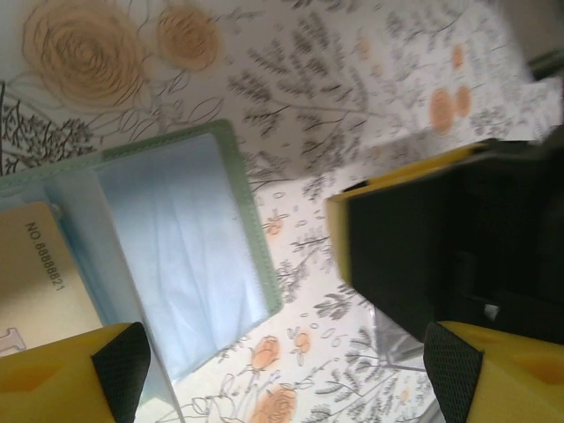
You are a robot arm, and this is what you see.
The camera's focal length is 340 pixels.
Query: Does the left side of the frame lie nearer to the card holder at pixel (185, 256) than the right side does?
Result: Yes.
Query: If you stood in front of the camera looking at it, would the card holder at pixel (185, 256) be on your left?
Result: No.
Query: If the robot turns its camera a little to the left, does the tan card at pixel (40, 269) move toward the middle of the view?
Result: Yes.
